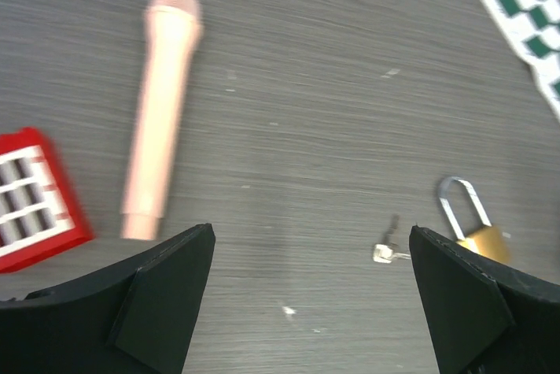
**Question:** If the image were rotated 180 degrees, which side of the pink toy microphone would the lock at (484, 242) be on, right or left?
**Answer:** Left.

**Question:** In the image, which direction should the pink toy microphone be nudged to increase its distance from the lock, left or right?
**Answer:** Left.

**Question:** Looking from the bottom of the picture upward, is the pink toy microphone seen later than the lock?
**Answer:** Yes.

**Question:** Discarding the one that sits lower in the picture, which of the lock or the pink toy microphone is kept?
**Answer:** The pink toy microphone.

